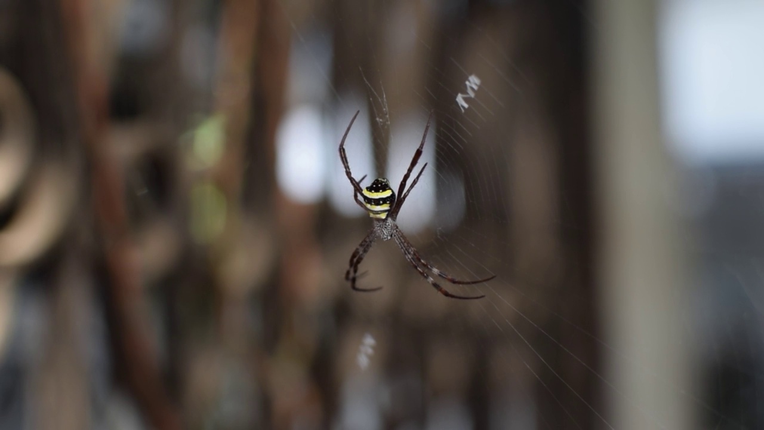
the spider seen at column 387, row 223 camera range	0.142 meters
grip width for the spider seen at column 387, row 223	0.023 meters
